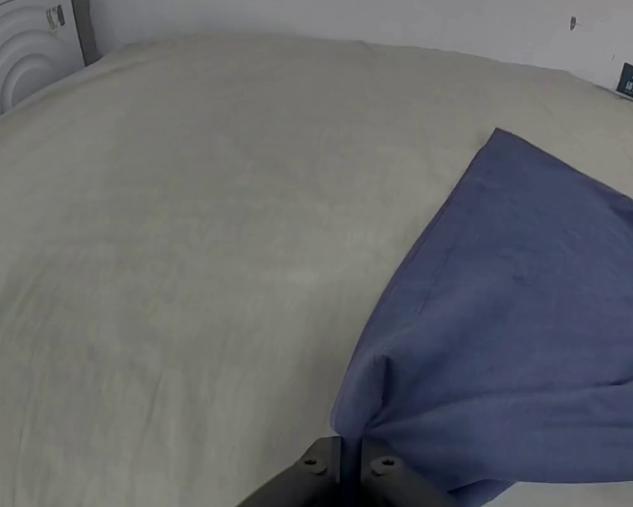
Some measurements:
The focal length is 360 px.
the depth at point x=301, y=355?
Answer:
From the viewpoint of this photo, point x=301, y=355 is 8.0 inches away.
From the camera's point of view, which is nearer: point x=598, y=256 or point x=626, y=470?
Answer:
Of point x=598, y=256 and point x=626, y=470, the lower depth value goes to point x=626, y=470.
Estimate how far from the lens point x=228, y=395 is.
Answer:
By my estimate, point x=228, y=395 is 7.3 inches from the camera.
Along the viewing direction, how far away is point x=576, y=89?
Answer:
Point x=576, y=89 sits 27.4 inches from the camera.
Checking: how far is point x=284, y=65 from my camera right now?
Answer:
The distance between the lens and point x=284, y=65 is 24.6 inches.
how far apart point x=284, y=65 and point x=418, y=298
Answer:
In the real scene, point x=284, y=65 and point x=418, y=298 are separated by 22.8 inches, point to point.
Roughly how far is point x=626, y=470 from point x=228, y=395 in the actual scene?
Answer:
The real-world distance between point x=626, y=470 and point x=228, y=395 is approximately 9.7 inches.
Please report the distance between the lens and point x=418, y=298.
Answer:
From the lens, point x=418, y=298 is about 8.4 inches away.
